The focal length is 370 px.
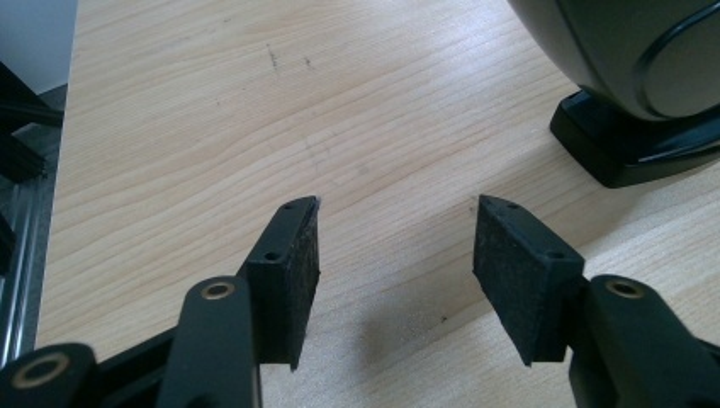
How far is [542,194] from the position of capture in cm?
16.0

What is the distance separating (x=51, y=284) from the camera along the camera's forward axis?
6.97 inches

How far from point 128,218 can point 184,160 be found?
0.042 meters

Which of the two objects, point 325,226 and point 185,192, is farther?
point 185,192

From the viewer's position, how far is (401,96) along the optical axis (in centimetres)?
20.9

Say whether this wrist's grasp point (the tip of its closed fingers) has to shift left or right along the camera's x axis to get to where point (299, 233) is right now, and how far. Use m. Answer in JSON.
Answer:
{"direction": "left", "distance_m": 0.024}

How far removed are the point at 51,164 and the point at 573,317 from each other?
1.507 m

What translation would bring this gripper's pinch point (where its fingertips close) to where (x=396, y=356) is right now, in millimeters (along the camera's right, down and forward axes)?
(4, 48, 21)

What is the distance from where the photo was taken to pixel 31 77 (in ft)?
3.908

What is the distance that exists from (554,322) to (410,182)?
109 millimetres

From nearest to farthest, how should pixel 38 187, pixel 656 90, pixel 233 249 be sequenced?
1. pixel 656 90
2. pixel 233 249
3. pixel 38 187

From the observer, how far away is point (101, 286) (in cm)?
17.3

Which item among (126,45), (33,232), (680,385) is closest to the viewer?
(680,385)

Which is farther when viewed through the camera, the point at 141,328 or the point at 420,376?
the point at 141,328

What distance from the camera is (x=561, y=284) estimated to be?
0.071m

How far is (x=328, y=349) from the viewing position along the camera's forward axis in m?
0.140

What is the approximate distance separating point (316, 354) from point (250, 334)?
0.296 feet

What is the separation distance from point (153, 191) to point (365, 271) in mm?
129

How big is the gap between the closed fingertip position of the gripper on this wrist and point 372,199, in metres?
0.061

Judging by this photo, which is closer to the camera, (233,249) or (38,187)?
(233,249)

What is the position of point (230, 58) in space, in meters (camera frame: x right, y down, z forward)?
(-0.092, -0.102, 0.258)

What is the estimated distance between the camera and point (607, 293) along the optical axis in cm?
6.5

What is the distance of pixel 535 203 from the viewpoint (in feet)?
0.520

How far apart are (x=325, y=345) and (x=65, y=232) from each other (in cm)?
15.8

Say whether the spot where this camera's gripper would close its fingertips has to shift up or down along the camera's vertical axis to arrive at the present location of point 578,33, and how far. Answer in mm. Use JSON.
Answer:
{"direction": "up", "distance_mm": 47}

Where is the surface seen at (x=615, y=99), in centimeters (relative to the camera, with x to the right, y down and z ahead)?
(7.6, -3.1, 10.9)

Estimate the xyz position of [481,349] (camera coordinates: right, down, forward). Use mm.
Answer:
(43, 52, 131)
